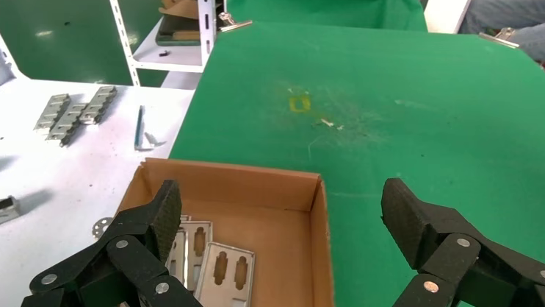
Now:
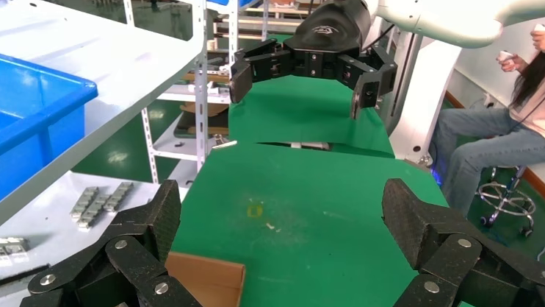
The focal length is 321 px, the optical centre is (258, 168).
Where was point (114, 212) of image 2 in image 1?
[95, 125]
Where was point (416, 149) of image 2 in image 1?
hidden
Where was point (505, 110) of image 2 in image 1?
out of view
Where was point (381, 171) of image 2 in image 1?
[454, 49]
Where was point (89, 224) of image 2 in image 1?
[64, 142]
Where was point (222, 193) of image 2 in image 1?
[249, 84]
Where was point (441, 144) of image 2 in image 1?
hidden
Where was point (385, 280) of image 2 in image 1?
[512, 185]
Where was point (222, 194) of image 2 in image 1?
[248, 85]
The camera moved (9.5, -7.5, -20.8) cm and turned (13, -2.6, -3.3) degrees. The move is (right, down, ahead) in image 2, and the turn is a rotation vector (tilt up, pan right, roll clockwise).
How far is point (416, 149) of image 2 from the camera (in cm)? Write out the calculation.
Match in image 1: hidden, so can't triangulate
Depth ≈ 193.0 cm
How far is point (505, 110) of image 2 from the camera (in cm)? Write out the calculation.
Match in image 1: out of view, so can't triangulate
Depth ≈ 179.2 cm
